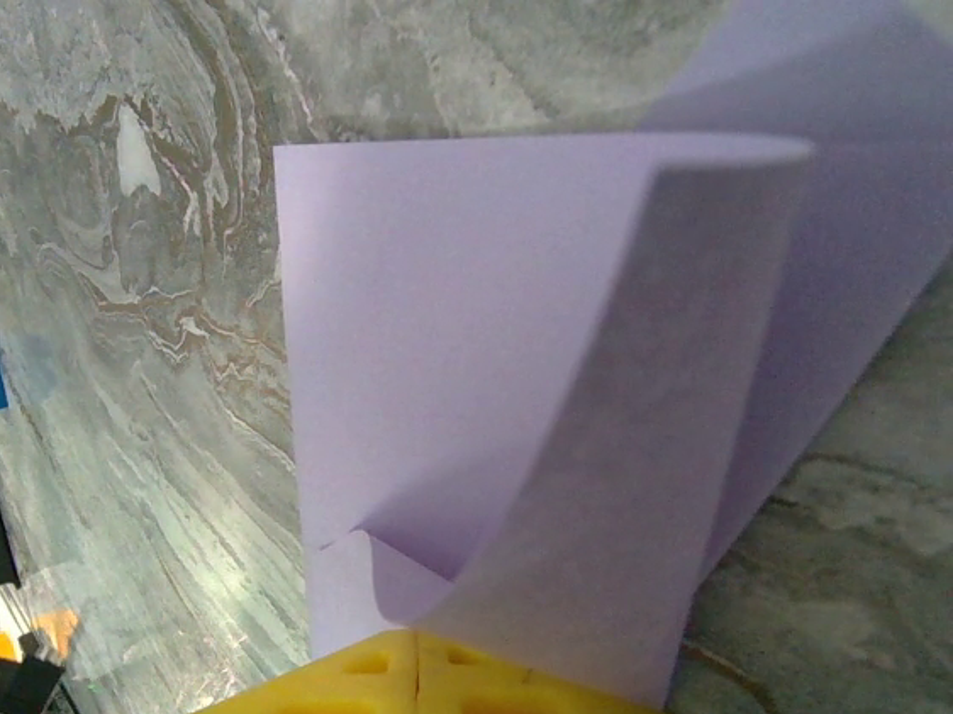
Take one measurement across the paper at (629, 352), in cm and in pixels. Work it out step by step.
Actual size ≈ 5.5 cm
Endpoints: (615, 135), (654, 703)
Apparent size = √((654 − 615)² + (703 − 135)²) = 569 px
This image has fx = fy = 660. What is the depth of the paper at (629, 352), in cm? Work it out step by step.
Depth = focal length × actual size / apparent size = 660 × 5.5 / 569 = 6.4 cm
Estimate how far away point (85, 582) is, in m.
0.28
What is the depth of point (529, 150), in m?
0.06
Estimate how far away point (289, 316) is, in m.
0.10
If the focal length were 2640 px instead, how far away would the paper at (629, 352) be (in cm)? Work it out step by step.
Depth = focal length × actual size / apparent size = 2640 × 5.5 / 569 = 25.5 cm
